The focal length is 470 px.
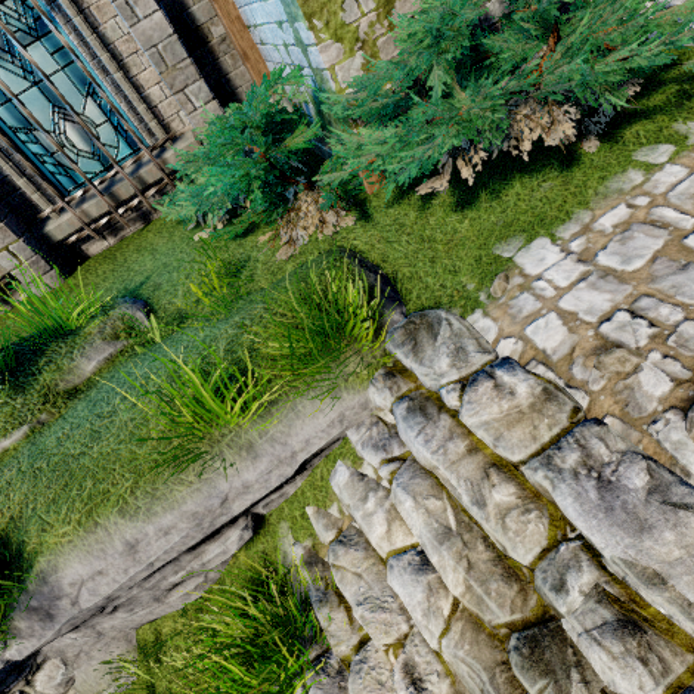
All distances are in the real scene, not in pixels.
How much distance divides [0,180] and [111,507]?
516 centimetres

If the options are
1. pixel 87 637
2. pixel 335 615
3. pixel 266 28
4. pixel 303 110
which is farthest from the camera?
pixel 303 110

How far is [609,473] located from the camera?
2.06m

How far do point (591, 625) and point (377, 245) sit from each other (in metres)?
3.31

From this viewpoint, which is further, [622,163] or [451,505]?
[622,163]

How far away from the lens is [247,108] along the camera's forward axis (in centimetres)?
467

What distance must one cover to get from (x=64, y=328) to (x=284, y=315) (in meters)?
2.55

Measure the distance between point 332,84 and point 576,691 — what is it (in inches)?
180

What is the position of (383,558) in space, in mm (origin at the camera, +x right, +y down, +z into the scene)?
(260, 1467, 3154)

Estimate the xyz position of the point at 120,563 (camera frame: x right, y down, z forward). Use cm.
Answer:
(-154, 150, 331)

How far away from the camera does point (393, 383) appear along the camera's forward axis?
134 inches

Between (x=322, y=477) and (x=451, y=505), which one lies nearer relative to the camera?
(x=451, y=505)

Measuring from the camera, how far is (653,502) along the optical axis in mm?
1888

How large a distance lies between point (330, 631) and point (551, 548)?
5.71 ft

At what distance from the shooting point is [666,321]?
2.35m

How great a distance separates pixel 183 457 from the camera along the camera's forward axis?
3.24 meters

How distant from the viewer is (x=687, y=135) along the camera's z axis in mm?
3084

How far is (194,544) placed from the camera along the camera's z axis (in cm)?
350

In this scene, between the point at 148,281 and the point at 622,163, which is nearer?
the point at 622,163

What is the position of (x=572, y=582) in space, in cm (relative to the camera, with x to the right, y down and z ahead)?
(102, 107, 199)

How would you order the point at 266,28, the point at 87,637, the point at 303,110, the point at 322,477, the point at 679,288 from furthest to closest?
the point at 303,110 > the point at 266,28 > the point at 87,637 > the point at 322,477 > the point at 679,288

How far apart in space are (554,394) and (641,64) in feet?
6.06

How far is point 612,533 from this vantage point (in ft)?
6.18
